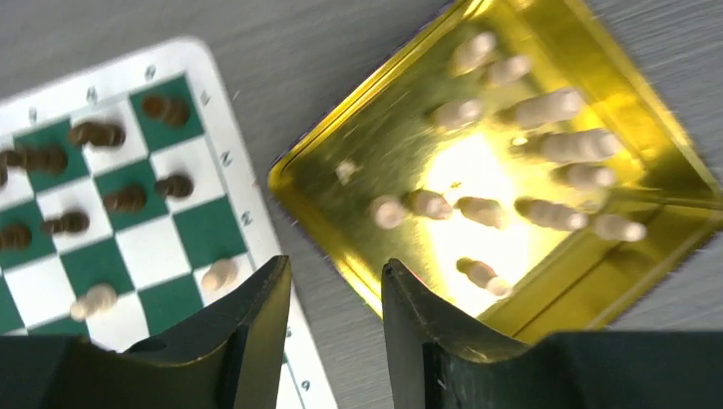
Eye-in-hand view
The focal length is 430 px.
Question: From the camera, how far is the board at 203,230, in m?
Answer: It's roughly 0.254 metres from the lens.

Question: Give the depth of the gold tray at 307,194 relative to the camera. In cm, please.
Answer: It's about 25.3 centimetres away.

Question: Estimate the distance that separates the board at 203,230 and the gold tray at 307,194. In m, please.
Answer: Just about 0.066 metres.

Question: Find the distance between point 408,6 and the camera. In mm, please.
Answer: It's about 250 millimetres away.

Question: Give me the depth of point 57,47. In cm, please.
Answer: It's about 24.2 centimetres away.

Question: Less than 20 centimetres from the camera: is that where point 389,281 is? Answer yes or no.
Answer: yes

